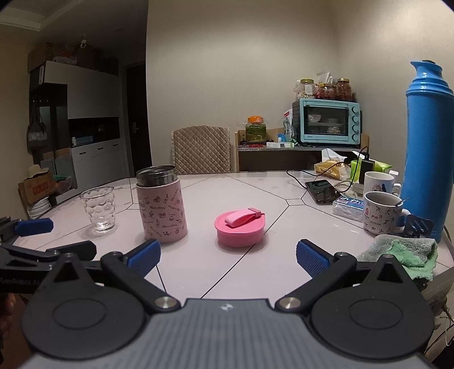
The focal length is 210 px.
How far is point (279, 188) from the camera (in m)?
0.636
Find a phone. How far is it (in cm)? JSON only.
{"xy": [322, 191], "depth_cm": 54.2}
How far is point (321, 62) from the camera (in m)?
1.304
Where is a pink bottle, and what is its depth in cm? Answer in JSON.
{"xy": [159, 196], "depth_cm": 33.8}
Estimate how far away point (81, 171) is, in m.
2.113
